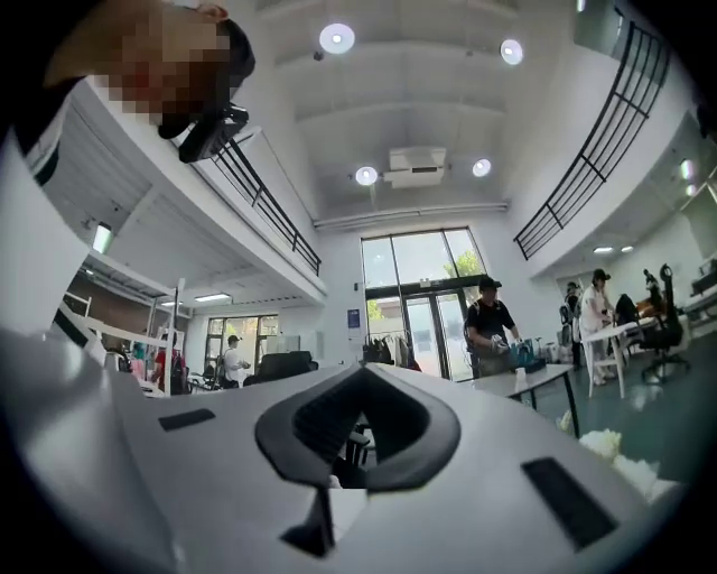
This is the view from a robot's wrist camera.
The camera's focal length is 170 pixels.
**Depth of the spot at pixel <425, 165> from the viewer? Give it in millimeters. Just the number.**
2972

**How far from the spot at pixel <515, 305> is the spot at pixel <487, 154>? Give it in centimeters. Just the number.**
400.1

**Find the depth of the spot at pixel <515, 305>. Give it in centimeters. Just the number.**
314.8

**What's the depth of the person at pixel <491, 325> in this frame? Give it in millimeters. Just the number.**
1516

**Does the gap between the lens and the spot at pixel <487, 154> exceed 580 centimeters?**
No

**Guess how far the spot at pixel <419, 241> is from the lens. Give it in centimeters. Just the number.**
452.3

